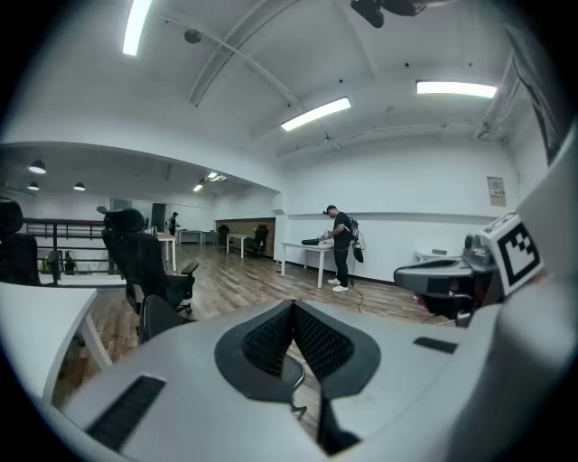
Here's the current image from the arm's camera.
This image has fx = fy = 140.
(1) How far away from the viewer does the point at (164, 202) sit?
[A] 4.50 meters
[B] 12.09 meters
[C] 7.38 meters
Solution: A
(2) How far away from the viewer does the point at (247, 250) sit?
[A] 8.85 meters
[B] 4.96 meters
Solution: B
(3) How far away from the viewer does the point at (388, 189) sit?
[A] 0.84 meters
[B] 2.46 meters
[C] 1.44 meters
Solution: B
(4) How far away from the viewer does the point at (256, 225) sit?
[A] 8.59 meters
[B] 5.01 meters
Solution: B
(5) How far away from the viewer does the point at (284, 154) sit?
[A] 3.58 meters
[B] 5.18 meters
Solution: A
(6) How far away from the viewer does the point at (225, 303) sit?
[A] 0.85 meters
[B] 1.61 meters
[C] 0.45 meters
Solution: B
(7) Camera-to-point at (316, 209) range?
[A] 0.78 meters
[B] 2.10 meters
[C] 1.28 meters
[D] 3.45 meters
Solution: D
